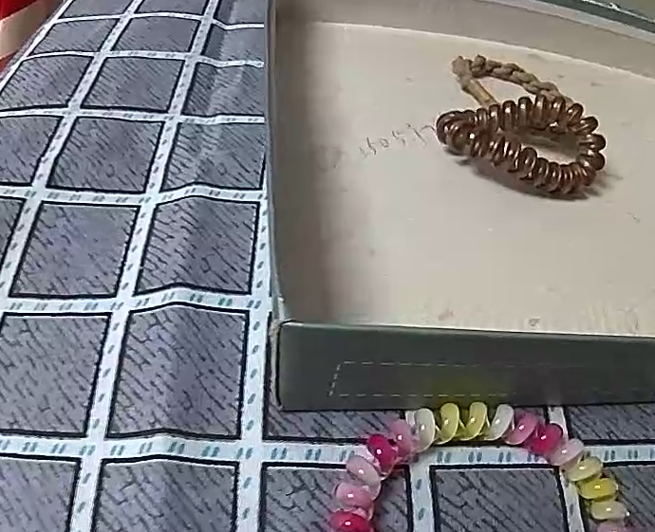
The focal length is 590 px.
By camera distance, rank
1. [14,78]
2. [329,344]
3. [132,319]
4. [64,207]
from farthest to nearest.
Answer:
1. [14,78]
2. [64,207]
3. [132,319]
4. [329,344]

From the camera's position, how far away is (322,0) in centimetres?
26.1

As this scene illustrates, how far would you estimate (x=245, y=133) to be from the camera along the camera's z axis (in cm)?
20.6

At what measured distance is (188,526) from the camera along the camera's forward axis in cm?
11.5

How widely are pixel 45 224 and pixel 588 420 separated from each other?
170 mm

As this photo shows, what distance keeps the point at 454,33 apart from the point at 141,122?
0.162 metres

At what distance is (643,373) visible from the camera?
5.13 inches

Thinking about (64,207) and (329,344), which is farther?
(64,207)

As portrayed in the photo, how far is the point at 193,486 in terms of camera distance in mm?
121

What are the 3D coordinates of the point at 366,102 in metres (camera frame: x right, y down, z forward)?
(0.015, -0.063, 0.220)

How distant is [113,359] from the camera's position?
141mm

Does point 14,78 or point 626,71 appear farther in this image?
point 626,71

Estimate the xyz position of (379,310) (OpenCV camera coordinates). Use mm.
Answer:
(14, 12, 154)

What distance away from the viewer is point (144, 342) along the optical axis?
0.475ft

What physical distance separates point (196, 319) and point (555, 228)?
11.8 cm

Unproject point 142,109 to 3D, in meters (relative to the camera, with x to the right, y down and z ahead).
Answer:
(-0.069, -0.062, 0.210)

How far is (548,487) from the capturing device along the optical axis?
128 millimetres

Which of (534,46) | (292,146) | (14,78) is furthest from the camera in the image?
(534,46)

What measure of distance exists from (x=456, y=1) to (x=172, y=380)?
0.228 metres

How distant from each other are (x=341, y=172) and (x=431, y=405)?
8.7 centimetres

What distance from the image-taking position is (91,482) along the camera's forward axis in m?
0.119

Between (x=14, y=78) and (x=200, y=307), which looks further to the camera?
(x=14, y=78)

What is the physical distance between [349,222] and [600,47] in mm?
208
